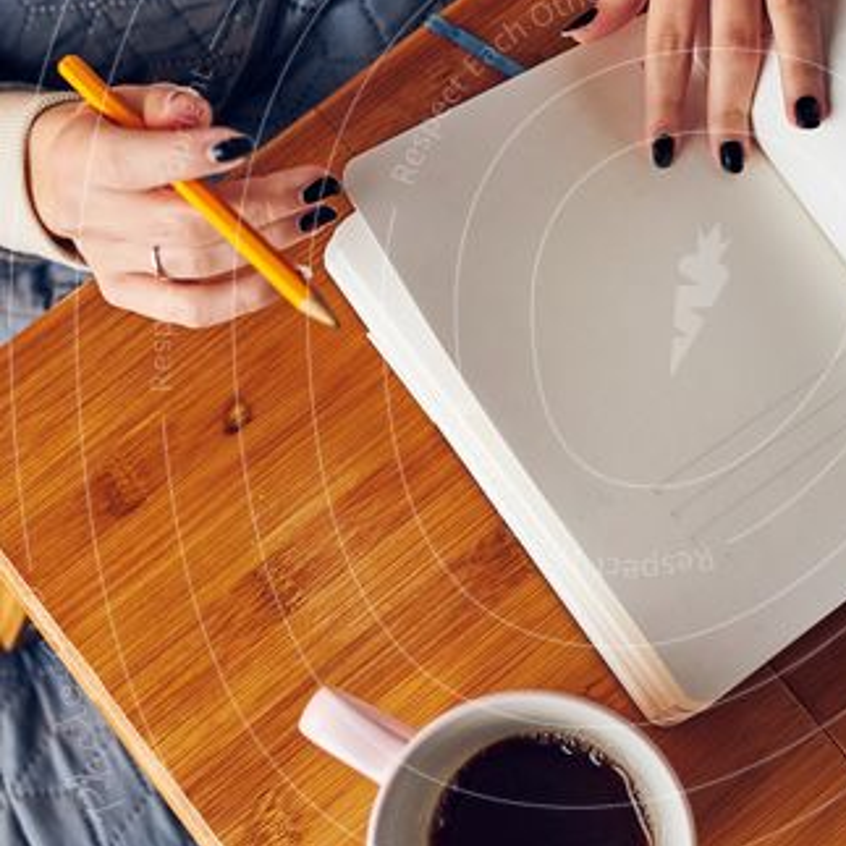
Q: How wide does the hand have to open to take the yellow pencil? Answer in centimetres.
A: 0.8
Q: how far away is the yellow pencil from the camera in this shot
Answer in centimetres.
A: 77.5
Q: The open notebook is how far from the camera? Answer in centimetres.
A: 75.8
